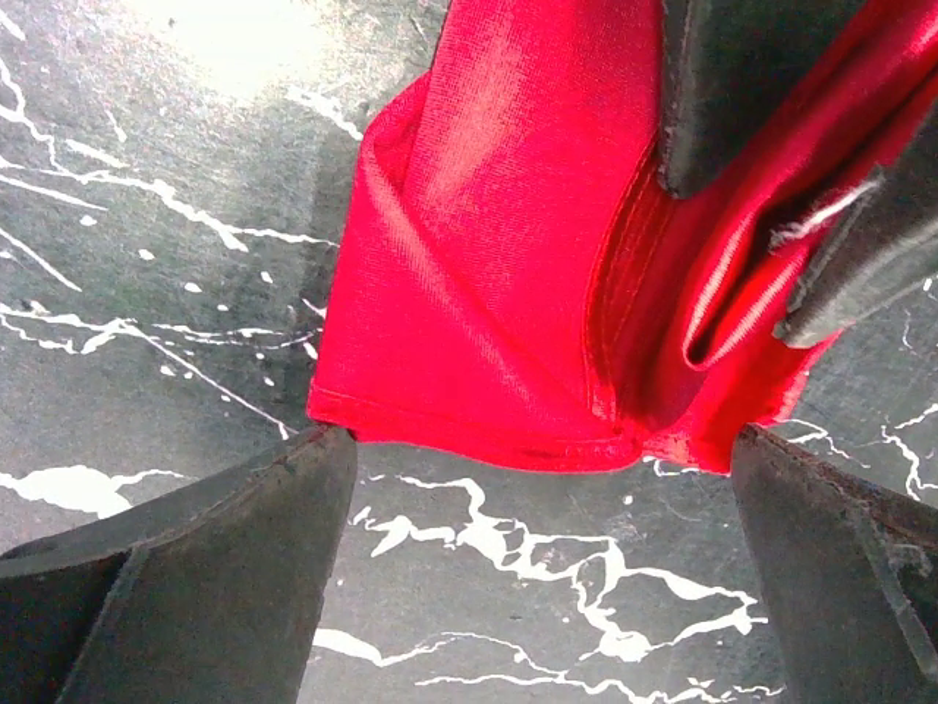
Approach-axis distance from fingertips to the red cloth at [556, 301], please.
The approach depth from the fingertips to the red cloth is about 2.1 centimeters.
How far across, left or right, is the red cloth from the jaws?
The side-to-side move that centers the gripper on the red cloth is 0.3 centimeters right.
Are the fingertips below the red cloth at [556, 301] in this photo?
Yes.
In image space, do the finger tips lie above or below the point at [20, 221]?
In the photo, the finger tips are below the point at [20, 221].
